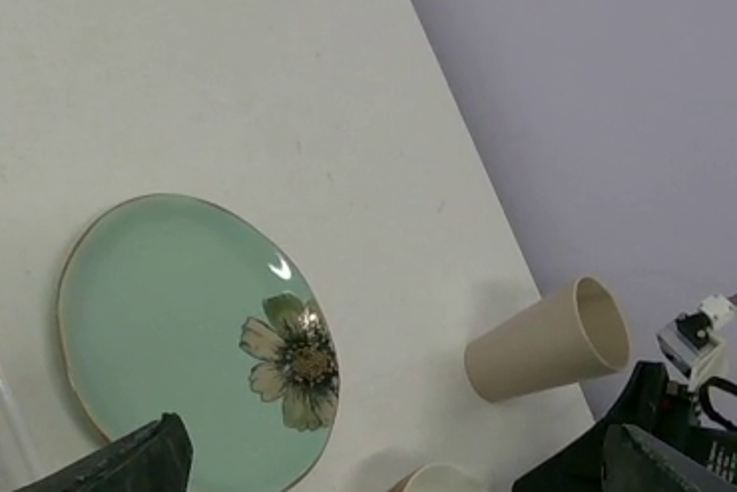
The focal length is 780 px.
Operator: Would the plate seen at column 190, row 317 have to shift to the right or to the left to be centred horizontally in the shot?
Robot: Right
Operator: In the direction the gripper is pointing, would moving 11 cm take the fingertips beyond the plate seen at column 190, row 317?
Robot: No
